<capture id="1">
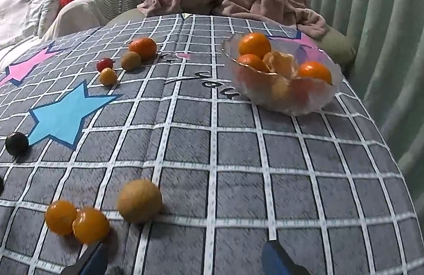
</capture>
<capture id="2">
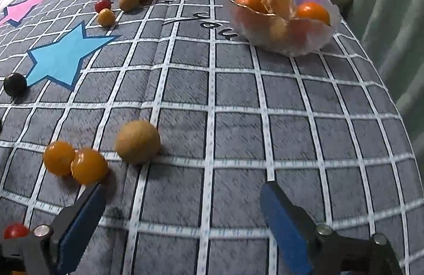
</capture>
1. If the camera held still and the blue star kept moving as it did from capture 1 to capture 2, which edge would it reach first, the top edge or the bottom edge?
The top edge.
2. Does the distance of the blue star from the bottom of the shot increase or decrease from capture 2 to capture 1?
Decrease.
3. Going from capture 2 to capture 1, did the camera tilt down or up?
Up.
